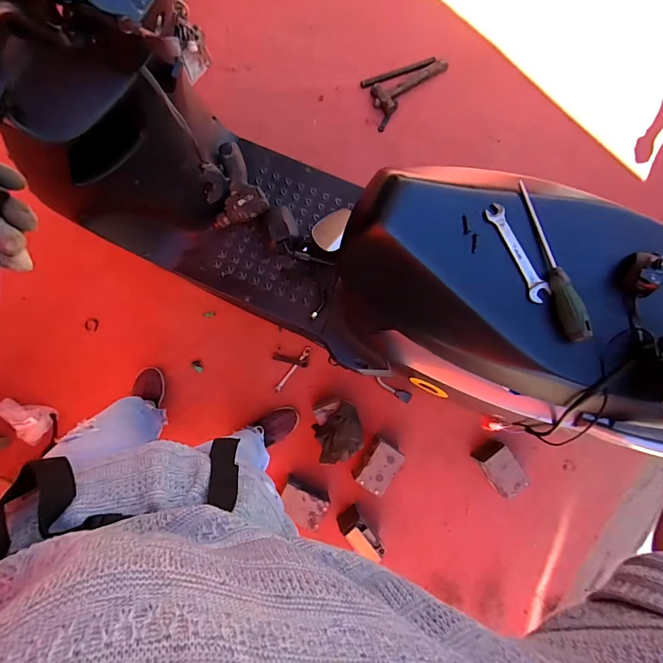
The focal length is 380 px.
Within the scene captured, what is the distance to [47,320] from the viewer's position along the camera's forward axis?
1.212 metres

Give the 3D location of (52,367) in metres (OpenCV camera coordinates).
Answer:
(-0.908, 0.117, 1.233)

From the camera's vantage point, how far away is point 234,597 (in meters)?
0.206

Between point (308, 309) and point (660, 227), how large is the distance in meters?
0.672

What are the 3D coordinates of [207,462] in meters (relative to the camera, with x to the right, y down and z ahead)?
(-0.135, 0.143, 0.413)

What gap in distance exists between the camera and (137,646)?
16.4cm

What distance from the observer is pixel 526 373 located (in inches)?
23.37

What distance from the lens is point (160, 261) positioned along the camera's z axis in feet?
2.976

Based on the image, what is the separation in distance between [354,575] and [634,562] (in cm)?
25.1

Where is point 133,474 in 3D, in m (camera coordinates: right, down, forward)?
(-0.193, 0.140, 0.370)

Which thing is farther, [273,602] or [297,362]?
[297,362]

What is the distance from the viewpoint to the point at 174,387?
1273 millimetres

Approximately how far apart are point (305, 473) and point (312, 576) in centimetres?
105.8

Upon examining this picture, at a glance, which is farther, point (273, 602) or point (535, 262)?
point (535, 262)

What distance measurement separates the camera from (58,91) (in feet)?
1.344

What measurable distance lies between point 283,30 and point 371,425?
62.25 inches

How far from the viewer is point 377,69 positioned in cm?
144.1

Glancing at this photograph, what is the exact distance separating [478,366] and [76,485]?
570 millimetres

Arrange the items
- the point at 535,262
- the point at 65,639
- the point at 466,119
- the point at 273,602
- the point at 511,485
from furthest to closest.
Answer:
the point at 466,119, the point at 511,485, the point at 535,262, the point at 273,602, the point at 65,639

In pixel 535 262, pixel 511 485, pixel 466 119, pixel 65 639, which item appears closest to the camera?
pixel 65 639

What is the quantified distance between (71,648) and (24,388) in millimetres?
1357

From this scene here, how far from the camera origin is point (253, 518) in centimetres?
39.6

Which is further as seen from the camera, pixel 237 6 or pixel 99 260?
pixel 237 6
